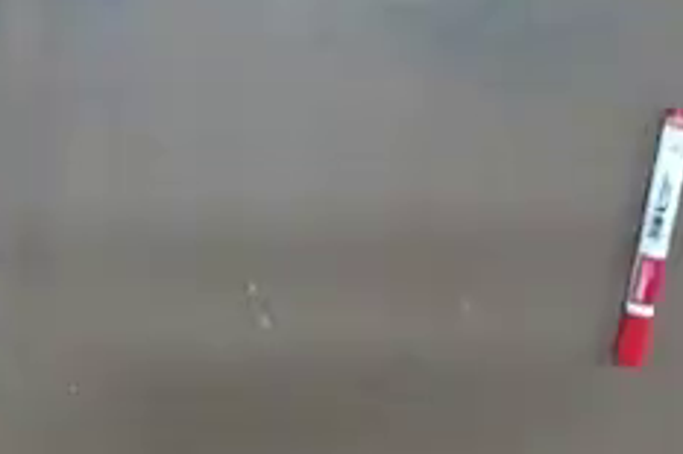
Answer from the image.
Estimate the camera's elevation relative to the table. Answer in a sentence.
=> The lens's height over the table is 611mm.
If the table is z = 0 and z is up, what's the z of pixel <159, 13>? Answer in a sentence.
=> Measured up from the table, pixel <159, 13> is at 0mm.
